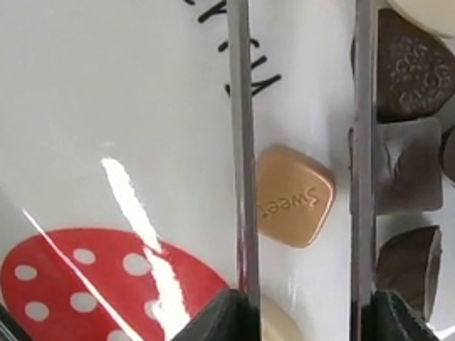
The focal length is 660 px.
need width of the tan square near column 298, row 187 Somewhere near 0.023 metres.
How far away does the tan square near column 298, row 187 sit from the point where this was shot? Somewhere near 0.199 metres.
